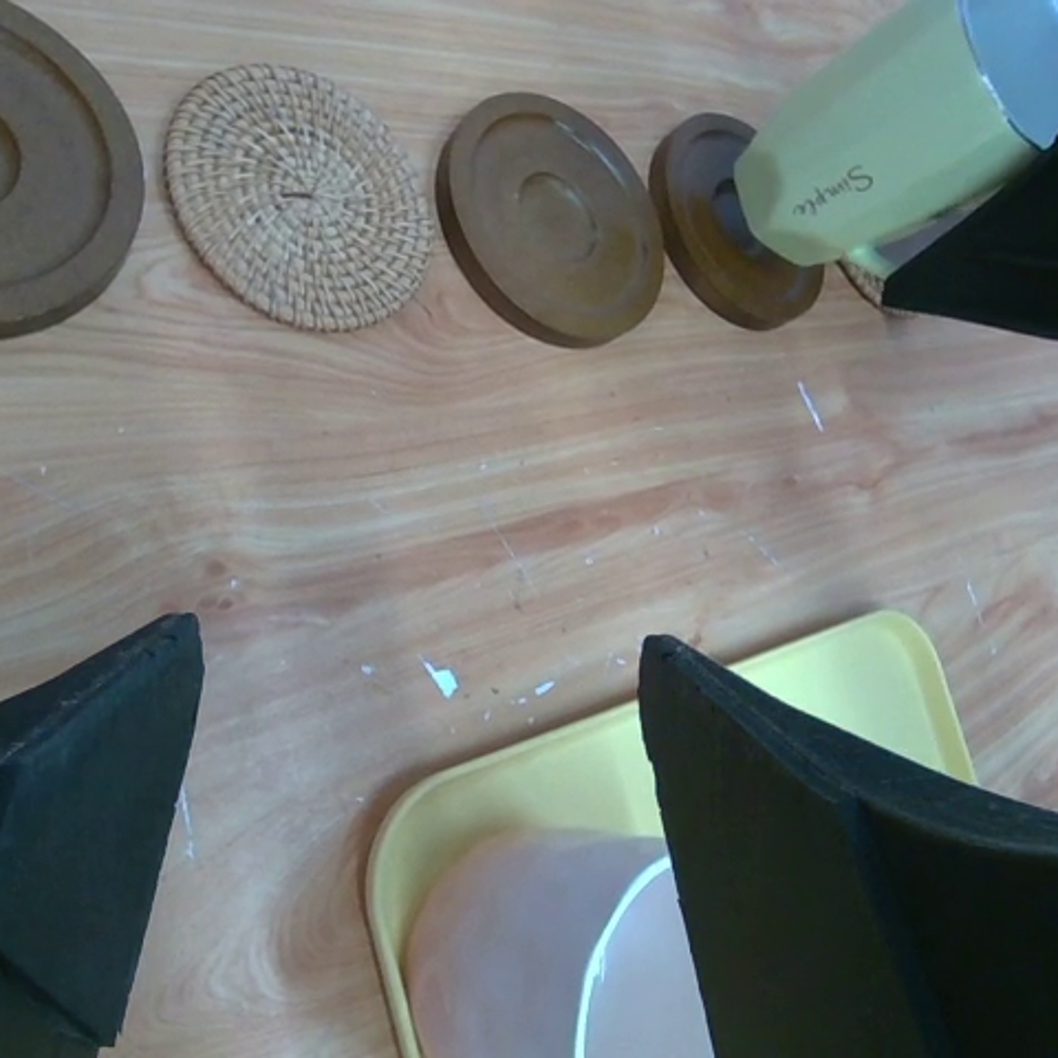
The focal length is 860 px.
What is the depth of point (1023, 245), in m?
0.304
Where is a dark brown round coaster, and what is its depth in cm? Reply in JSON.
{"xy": [699, 210], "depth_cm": 39.7}
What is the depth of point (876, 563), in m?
0.421
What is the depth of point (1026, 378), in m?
0.537
